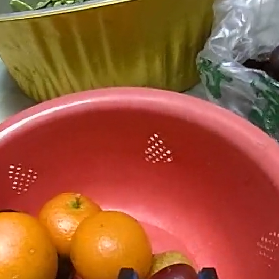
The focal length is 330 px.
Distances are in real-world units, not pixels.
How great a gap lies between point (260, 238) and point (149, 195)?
0.229 ft

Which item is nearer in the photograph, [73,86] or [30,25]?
[30,25]

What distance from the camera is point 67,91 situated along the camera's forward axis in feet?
0.745

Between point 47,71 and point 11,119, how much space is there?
5.7cm

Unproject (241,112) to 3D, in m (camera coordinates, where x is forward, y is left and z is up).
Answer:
(0.178, -0.057, 0.016)

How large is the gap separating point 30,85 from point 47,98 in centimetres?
2.3

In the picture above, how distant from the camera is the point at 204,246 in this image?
16.1cm

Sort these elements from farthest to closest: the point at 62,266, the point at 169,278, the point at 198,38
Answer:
the point at 198,38
the point at 62,266
the point at 169,278

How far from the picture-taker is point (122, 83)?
222mm

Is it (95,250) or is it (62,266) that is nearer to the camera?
(95,250)

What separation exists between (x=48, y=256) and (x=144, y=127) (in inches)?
3.29

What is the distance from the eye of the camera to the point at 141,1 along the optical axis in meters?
0.172

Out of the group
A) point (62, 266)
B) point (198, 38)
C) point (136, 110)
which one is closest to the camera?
point (62, 266)

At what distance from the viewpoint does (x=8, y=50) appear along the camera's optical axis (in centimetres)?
22.5

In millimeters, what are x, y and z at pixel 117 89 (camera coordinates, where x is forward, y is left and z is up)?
(174, 12, 27)

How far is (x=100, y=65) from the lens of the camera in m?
0.208

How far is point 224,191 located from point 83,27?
12.1 cm

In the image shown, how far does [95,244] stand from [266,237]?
7.4cm

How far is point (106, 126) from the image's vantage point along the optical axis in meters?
0.176

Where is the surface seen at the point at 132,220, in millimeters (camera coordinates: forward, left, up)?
(136, 3, -34)

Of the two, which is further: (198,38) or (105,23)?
(198,38)

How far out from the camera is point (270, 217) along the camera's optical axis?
12.9 cm

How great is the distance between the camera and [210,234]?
16.1cm
